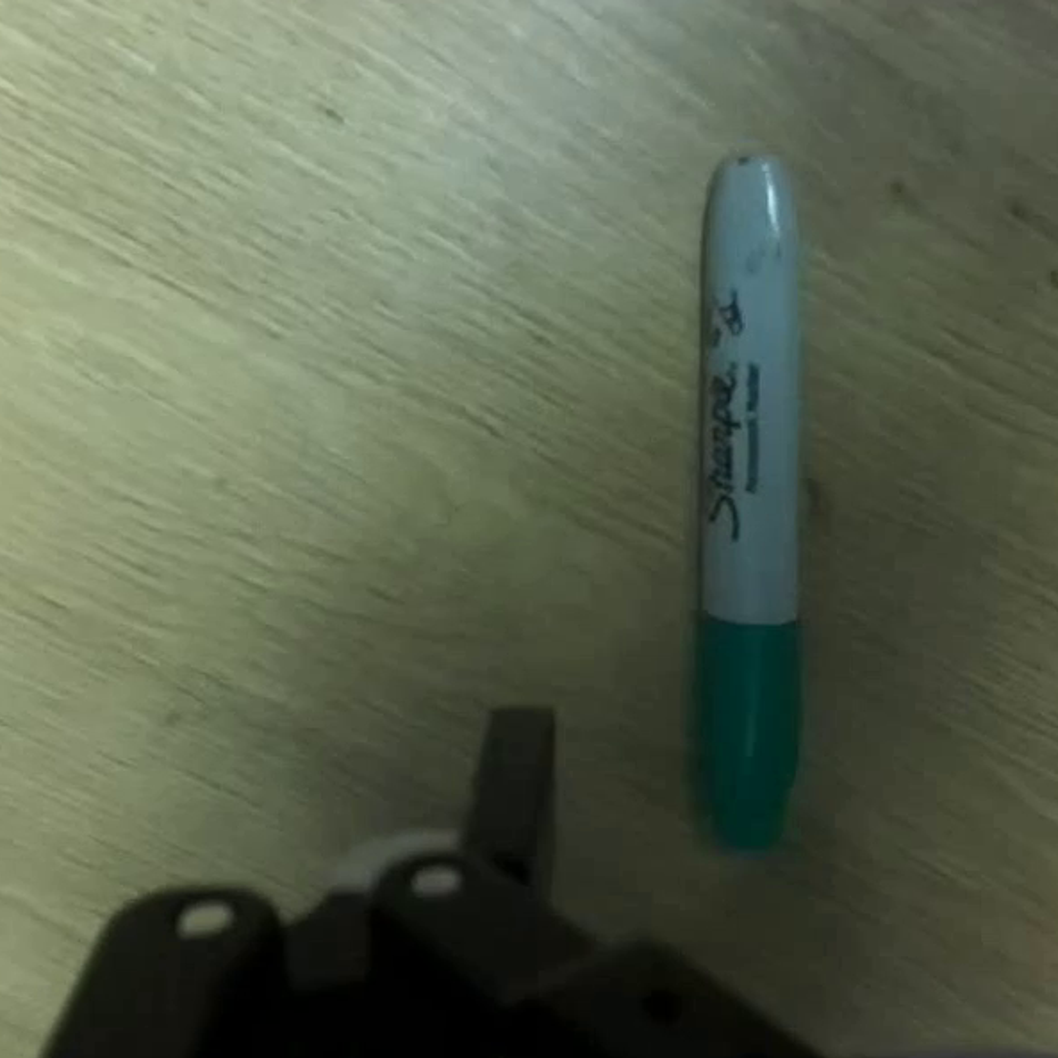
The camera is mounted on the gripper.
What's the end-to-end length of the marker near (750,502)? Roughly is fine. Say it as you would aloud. One hundred forty millimetres
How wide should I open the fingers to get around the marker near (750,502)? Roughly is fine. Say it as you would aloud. Twenty millimetres
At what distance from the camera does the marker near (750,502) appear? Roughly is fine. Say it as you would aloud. Two hundred fifty-five millimetres
